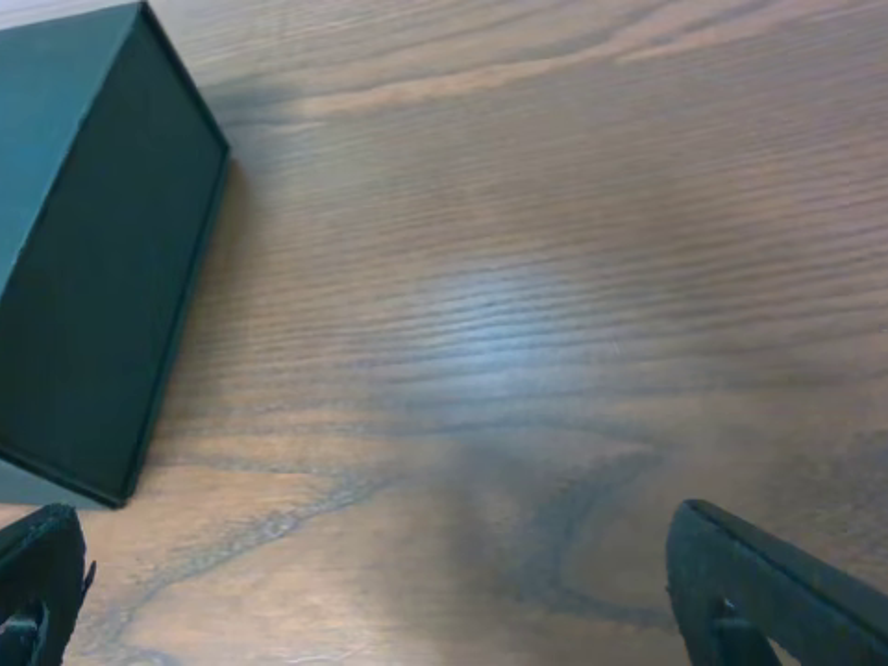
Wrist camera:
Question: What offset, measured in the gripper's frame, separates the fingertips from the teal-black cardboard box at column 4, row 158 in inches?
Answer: 5 inches to the left, 2 inches up, 5 inches forward

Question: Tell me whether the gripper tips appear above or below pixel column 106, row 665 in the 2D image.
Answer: above

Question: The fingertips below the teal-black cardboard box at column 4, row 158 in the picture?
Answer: yes

